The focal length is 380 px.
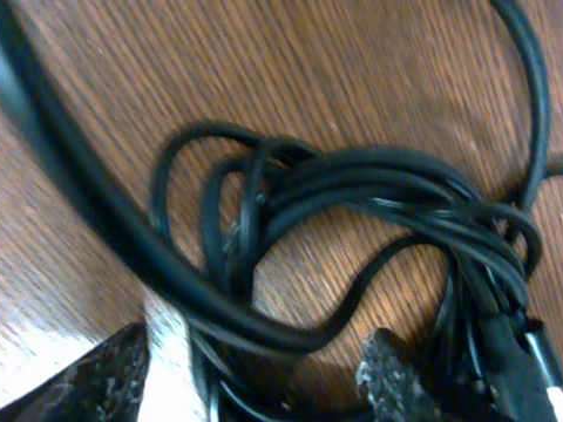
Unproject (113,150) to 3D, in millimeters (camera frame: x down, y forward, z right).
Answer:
(-14, 85, -38)

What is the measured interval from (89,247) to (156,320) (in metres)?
0.03

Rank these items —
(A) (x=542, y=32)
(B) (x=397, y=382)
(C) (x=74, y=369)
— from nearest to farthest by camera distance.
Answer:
(C) (x=74, y=369)
(B) (x=397, y=382)
(A) (x=542, y=32)

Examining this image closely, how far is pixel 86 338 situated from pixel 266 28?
0.09 metres

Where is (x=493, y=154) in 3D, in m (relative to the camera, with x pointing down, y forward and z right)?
(-0.017, 0.112, 0.061)

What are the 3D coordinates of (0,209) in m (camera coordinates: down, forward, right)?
(0.000, 0.082, -0.063)

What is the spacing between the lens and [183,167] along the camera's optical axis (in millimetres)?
90

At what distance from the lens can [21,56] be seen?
0.07 m

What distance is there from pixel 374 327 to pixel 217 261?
0.06 m

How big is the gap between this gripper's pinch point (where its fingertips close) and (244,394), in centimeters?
1.9

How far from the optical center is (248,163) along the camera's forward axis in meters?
0.09

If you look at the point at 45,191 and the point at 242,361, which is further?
the point at 242,361

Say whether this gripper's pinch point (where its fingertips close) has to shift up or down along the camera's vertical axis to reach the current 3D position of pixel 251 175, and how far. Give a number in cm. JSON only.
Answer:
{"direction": "up", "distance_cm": 4.2}

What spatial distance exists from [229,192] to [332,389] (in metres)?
0.07

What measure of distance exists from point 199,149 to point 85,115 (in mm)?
26

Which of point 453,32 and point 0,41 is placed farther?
point 453,32

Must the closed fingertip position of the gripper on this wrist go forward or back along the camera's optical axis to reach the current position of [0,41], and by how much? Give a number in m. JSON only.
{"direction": "back", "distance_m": 0.022}

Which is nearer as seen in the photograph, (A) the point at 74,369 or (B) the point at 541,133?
(A) the point at 74,369

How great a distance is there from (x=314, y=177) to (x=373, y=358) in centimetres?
5.2

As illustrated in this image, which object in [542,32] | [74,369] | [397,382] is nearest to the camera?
[74,369]

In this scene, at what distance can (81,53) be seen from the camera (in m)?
0.08

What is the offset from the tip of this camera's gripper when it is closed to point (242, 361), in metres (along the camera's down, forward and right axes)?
(0.008, 0.009, -0.006)

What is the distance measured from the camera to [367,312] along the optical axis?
4.52 inches

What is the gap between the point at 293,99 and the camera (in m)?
0.09

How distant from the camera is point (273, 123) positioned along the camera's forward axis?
93 millimetres

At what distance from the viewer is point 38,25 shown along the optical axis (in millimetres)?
75

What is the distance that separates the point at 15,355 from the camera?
90 mm
